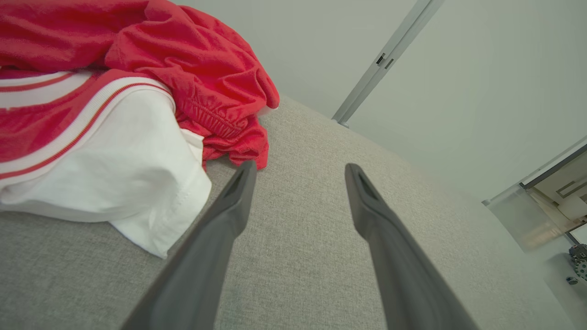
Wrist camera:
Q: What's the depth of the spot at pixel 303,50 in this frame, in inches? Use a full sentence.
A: Looking through the camera, the spot at pixel 303,50 is about 24.5 inches away.
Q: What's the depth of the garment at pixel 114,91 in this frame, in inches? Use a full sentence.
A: Looking through the camera, the garment at pixel 114,91 is about 5.6 inches away.
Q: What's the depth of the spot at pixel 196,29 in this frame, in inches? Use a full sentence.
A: Looking through the camera, the spot at pixel 196,29 is about 7.2 inches away.
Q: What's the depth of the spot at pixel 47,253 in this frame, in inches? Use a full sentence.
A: Looking through the camera, the spot at pixel 47,253 is about 4.6 inches away.
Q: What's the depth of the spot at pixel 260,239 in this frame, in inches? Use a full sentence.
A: Looking through the camera, the spot at pixel 260,239 is about 7.3 inches away.
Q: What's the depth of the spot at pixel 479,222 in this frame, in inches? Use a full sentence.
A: Looking through the camera, the spot at pixel 479,222 is about 18.3 inches away.
